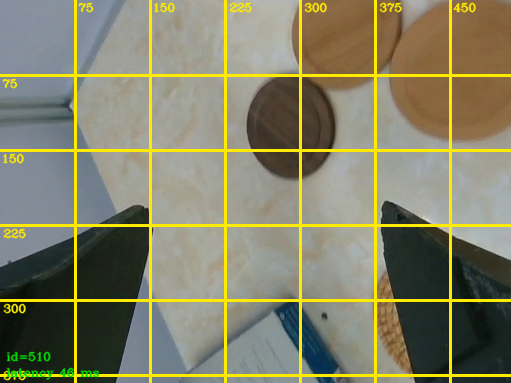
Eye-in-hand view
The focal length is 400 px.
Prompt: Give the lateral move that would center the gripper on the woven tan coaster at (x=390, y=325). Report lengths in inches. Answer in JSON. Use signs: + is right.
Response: {"right_in": 3.9}

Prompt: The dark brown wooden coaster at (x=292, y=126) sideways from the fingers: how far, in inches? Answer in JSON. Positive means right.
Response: {"right_in": 0.9}

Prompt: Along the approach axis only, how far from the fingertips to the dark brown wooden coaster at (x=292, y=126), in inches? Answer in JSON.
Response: {"result_in": 6.3}

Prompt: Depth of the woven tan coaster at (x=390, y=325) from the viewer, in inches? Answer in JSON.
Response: {"result_in": 11.9}

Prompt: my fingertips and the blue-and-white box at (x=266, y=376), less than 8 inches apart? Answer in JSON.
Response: {"result": false}

